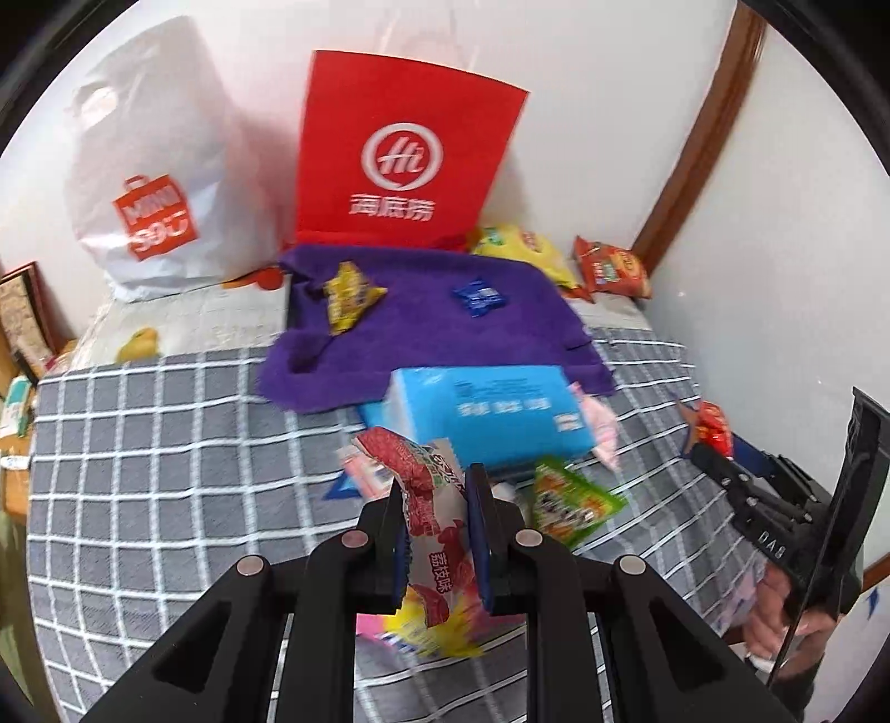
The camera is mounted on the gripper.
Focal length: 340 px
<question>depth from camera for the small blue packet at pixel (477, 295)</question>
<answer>16.0 in</answer>
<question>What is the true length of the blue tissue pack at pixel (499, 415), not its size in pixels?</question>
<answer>6.4 in</answer>
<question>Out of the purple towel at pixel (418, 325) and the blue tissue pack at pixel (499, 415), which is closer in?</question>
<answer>the blue tissue pack</answer>
